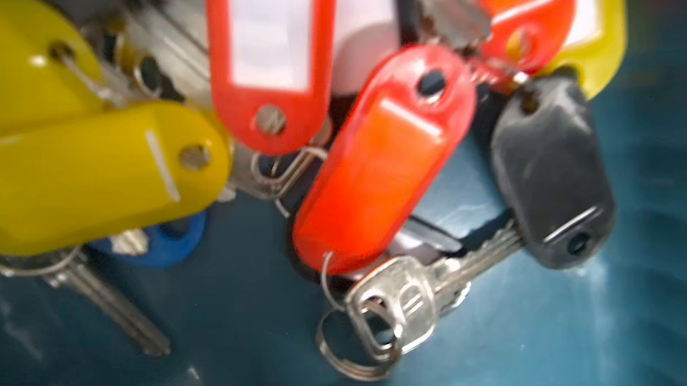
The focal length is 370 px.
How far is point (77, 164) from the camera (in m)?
0.062
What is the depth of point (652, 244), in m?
0.083
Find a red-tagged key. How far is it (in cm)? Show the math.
Position in the image: (407, 125)
Edge pixels: (308, 264), (454, 52)
Apparent span = √((454 - 308)² + (264 - 52)²) = 257 px
True span ≈ 4.7 cm
Depth = focal length × true span / apparent span = 370 × 4.7 / 257 = 6.8 cm
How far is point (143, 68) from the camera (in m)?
0.065
